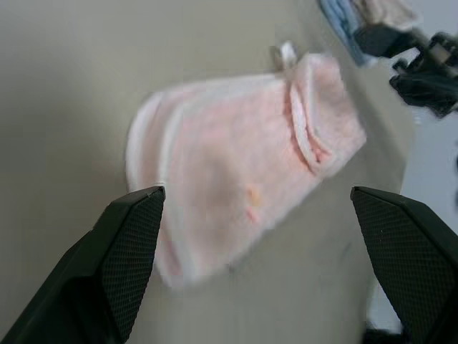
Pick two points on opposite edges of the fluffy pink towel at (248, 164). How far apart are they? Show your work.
True size ≈ 12.3 cm
Opposite edges: (219, 80), (270, 228)
Size in the image = √((270 − 219)² + (228 − 80)²) = 157 px
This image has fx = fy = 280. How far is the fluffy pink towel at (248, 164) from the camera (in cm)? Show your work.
Distance from the camera = focal length × true size / size in the image = 280 × 12.3 / 157 = 21.9 cm
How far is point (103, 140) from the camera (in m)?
0.149
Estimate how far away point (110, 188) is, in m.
0.143
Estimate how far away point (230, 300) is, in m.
0.171
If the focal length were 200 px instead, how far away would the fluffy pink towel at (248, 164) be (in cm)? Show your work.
Distance from the camera = focal length × true size / size in the image = 200 × 12.3 / 157 = 15.7 cm
